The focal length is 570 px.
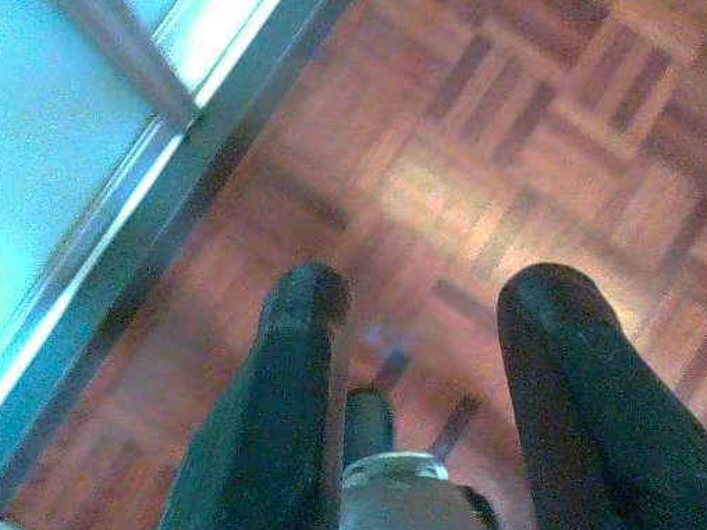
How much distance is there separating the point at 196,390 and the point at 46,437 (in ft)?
0.52

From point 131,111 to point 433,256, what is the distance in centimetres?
34.9

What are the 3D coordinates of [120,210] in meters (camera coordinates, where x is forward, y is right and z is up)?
(0.601, -0.241, 0.056)

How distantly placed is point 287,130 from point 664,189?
0.46 meters

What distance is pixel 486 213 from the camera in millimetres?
664

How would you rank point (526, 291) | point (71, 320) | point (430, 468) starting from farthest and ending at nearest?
point (71, 320) > point (430, 468) > point (526, 291)

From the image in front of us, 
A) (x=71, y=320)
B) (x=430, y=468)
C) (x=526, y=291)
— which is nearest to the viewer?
(x=526, y=291)

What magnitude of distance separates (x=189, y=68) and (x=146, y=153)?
0.315 ft

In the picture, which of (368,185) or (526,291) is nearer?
(526,291)

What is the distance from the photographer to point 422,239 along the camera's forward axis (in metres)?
0.66

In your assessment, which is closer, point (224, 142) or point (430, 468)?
point (430, 468)

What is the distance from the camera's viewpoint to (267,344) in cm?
7.4

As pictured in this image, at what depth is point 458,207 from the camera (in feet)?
2.18

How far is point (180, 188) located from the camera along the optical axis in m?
0.62

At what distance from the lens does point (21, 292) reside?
547mm

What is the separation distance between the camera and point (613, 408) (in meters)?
0.06

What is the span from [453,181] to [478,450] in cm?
31.3

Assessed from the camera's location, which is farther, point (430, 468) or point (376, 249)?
point (376, 249)

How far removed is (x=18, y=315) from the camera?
0.56m

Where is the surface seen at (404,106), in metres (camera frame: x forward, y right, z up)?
(0.670, 0.061, 0.188)

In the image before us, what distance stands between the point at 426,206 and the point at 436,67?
0.17 m

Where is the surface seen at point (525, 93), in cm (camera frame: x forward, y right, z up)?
(67.4, 20.8, 20.7)

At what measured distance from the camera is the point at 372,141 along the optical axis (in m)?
0.67
